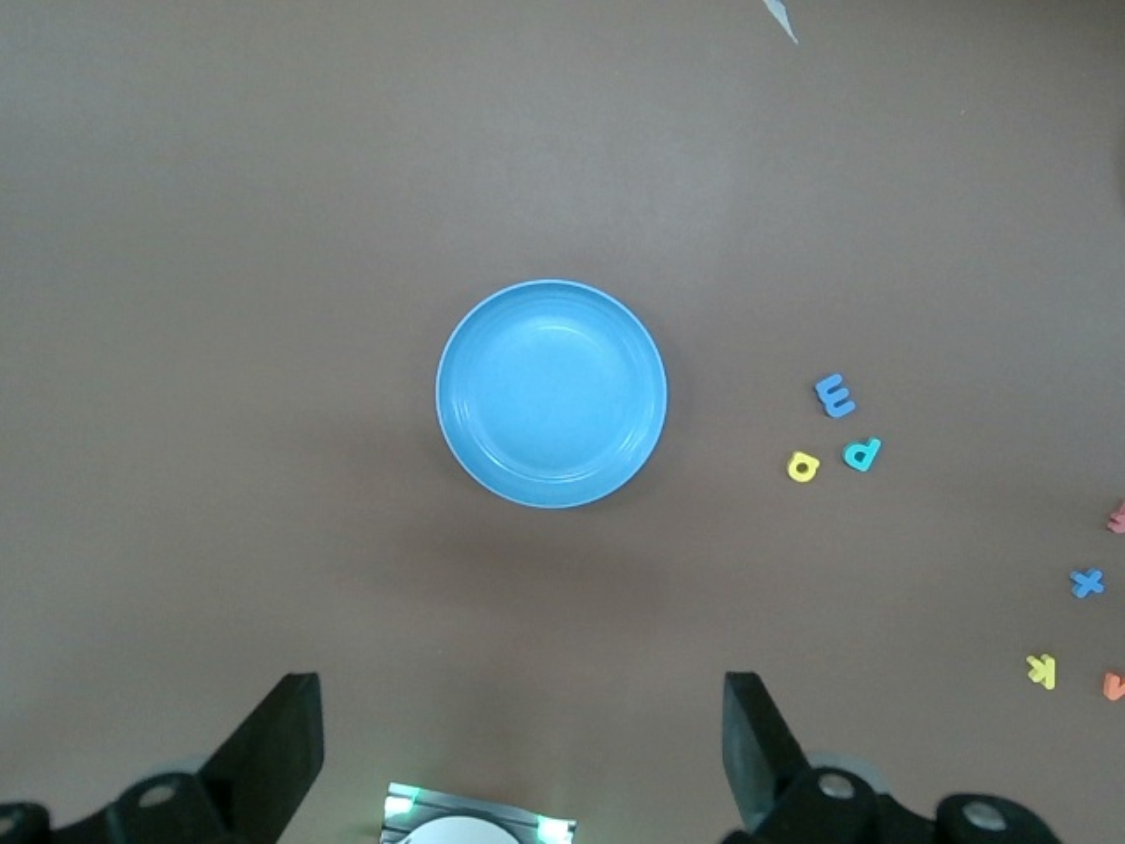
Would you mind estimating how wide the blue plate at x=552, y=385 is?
~196 millimeters
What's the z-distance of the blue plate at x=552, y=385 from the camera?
~599 millimeters
